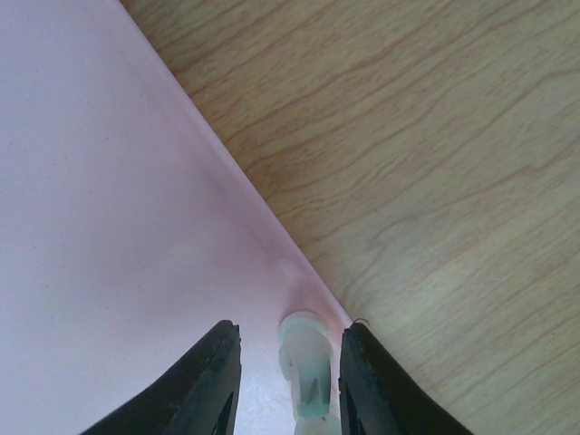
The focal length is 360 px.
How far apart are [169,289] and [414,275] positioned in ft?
0.285

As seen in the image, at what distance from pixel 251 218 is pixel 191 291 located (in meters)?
0.033

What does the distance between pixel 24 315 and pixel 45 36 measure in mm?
94

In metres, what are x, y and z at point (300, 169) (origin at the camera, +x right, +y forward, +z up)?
(0.003, 0.122, 0.016)

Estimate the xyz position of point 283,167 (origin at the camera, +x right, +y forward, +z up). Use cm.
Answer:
(-0.3, 12.2, 1.7)

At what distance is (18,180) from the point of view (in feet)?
0.386

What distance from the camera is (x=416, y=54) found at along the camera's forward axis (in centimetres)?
11.9

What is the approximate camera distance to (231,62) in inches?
4.64

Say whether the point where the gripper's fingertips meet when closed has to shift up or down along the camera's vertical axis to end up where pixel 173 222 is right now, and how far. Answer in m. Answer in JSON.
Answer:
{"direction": "up", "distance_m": 0.032}

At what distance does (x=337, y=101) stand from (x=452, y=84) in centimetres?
4.0

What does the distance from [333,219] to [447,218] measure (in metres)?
0.041

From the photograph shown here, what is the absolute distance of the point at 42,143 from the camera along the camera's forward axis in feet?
0.383

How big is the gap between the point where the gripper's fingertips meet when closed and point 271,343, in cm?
3.3

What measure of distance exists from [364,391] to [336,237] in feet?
0.214

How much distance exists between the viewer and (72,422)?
0.127m

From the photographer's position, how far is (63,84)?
11.5 centimetres

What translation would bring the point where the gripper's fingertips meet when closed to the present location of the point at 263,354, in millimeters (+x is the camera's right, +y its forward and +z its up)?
(-11, 31, -15)

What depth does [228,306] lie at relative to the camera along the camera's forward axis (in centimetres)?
12.4

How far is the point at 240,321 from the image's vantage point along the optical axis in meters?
0.125

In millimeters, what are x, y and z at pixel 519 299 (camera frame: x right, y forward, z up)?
(84, 129, -30)

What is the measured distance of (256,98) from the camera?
11.9 centimetres

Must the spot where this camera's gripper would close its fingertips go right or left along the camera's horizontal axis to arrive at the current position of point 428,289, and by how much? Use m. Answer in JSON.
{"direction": "right", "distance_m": 0.049}
